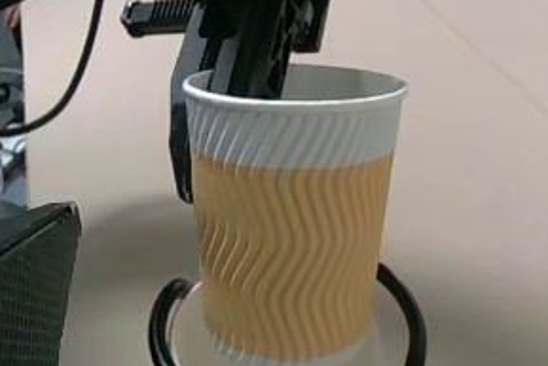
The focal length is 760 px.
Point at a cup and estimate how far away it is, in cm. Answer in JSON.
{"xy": [292, 171], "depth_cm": 19.3}
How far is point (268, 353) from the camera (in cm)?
22.0
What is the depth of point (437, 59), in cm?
66.0
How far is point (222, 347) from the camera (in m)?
0.23
